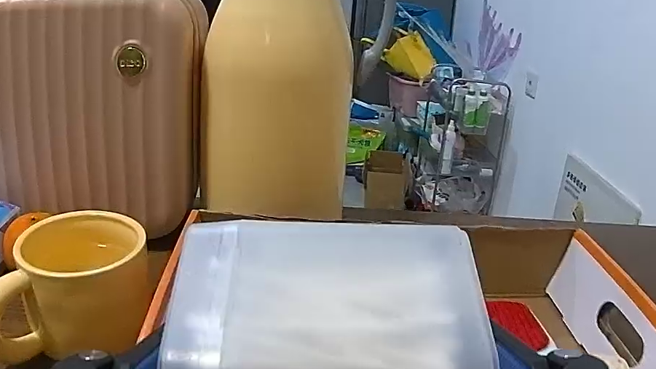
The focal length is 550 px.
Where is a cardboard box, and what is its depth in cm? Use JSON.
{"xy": [389, 172], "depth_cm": 220.9}
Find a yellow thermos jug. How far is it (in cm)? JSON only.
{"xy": [276, 68], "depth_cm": 43.9}
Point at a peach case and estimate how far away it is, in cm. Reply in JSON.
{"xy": [21, 107], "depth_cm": 42.1}
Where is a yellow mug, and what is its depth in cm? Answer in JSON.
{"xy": [81, 278], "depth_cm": 30.6}
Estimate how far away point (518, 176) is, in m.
1.93
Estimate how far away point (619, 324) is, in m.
0.36
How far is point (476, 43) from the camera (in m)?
2.47
